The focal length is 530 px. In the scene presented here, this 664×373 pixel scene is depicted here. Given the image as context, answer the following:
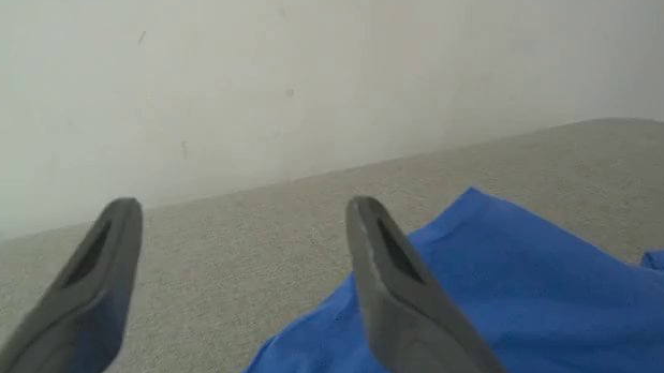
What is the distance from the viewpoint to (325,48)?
1.879 feet

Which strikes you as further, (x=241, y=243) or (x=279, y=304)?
(x=241, y=243)

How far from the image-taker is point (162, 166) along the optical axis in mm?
559

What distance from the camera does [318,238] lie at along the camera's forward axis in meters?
0.389

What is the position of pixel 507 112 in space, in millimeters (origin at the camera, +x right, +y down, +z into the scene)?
(230, -99, 729)

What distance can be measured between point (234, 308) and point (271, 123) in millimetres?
307

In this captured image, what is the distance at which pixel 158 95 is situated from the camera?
1.704ft

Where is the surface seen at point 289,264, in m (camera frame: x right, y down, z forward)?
(-0.030, 0.052, 0.360)

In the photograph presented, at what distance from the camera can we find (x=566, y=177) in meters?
0.497

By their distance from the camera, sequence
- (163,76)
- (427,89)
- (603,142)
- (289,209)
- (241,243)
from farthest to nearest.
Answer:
(427,89) > (603,142) > (163,76) > (289,209) > (241,243)

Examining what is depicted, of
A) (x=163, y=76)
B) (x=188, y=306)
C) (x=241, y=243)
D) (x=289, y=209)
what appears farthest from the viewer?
(x=163, y=76)

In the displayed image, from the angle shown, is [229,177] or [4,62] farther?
[229,177]

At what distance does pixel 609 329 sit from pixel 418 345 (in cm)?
22.6

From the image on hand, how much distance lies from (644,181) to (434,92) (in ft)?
0.810

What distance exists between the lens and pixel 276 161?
2.022 feet

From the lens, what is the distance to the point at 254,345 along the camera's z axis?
0.293 meters

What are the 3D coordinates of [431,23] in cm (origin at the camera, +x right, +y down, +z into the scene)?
(11.3, -18.7, 61.3)

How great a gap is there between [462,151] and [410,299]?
0.491 m

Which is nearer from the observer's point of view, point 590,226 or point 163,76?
point 590,226

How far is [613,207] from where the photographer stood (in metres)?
0.446

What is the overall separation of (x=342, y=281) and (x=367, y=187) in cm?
14.7

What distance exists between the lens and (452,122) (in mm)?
698

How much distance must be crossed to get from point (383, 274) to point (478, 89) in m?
0.642
